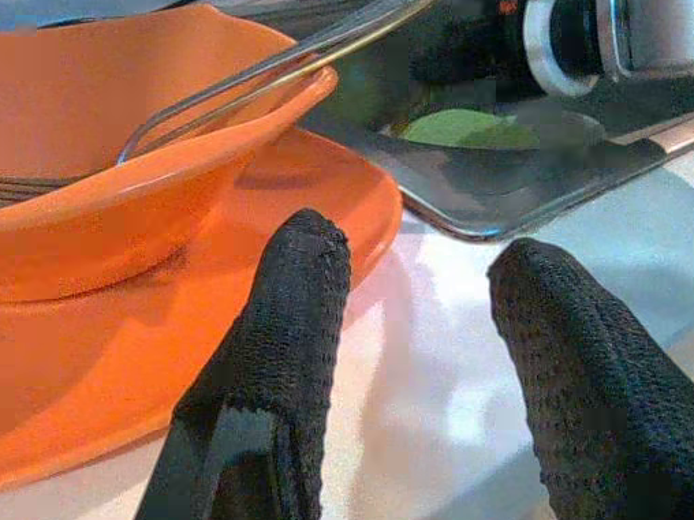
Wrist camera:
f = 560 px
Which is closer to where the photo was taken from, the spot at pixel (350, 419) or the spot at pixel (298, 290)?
the spot at pixel (298, 290)
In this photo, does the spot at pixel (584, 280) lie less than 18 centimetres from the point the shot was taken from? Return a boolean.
true
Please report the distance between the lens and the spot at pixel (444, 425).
15.4 centimetres
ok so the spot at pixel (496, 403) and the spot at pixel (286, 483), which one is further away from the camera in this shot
the spot at pixel (496, 403)
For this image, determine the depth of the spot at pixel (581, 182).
24.3 centimetres
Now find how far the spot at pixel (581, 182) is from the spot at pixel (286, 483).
22.2 centimetres
